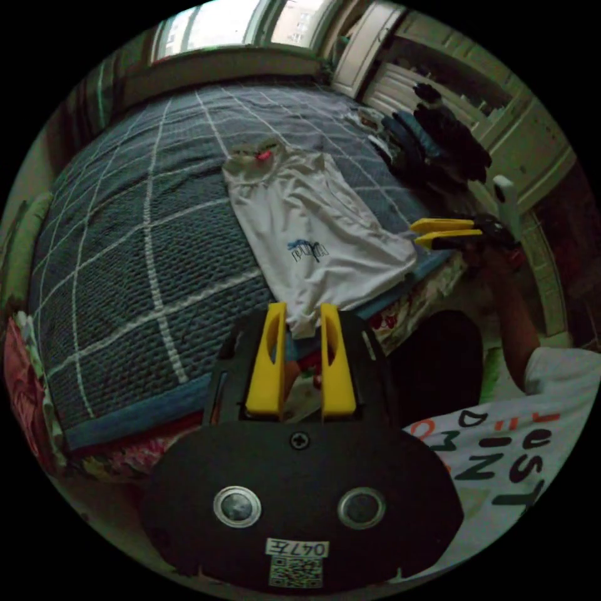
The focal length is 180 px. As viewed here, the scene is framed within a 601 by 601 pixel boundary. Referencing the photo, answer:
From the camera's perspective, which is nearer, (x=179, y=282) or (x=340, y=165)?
(x=179, y=282)

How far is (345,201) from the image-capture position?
36.1 cm

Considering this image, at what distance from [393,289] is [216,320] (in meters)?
0.329

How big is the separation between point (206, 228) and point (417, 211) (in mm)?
655

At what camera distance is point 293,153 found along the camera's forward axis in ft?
1.231

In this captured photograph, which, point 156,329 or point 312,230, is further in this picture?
point 312,230

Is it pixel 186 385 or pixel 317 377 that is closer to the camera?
pixel 186 385

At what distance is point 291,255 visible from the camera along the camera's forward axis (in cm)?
27.8

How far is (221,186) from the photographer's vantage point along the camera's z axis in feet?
1.026

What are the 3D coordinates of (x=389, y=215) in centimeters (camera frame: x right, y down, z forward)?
(25.1, -25.8, 43.6)

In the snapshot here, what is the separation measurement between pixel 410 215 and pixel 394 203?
6.8 centimetres

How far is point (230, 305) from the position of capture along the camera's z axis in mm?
243

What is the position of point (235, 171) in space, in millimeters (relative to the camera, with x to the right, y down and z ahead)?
(-155, -306, 317)

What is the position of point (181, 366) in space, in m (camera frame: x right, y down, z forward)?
(-0.163, 0.082, 0.196)

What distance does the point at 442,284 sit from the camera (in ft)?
1.432

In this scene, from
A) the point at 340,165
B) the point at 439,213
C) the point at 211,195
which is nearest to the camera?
the point at 211,195

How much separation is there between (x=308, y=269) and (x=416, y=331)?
288 millimetres

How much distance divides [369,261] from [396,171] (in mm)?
563

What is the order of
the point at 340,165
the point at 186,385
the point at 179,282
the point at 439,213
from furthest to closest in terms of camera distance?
1. the point at 439,213
2. the point at 340,165
3. the point at 179,282
4. the point at 186,385

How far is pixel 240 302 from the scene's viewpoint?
24.8 centimetres

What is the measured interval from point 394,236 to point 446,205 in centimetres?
57.4

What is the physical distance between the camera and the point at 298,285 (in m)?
0.263

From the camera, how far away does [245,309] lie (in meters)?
0.248
